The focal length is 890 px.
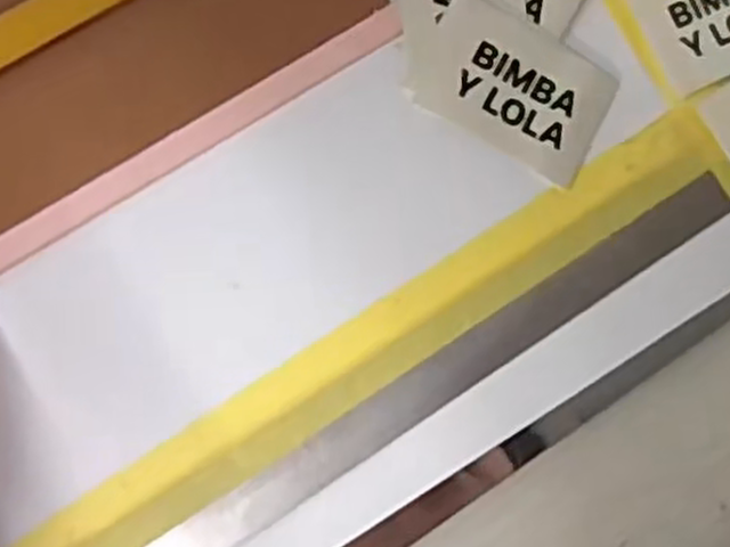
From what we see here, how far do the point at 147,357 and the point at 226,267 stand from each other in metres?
0.04

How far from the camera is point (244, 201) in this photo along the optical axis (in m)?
0.29

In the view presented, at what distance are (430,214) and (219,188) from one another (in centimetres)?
6.8

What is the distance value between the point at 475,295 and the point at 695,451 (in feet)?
0.31

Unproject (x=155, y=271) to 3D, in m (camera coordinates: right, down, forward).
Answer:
(-0.066, -0.001, 0.287)

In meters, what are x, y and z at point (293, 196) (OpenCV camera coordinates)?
(-0.023, -0.025, 0.287)

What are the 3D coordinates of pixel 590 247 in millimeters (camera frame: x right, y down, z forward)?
(76, -9, 294)

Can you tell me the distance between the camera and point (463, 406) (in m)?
0.29

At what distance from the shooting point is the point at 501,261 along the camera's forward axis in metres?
0.29

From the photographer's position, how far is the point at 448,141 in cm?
28.6

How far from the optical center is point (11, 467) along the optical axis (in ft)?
0.92

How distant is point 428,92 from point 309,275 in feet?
0.23

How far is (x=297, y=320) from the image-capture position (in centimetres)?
28.7

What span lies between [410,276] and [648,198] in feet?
0.28

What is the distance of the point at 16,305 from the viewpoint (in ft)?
0.93

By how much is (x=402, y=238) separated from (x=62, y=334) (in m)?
0.11

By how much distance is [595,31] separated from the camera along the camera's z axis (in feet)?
0.96

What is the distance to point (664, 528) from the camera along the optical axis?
30.5cm
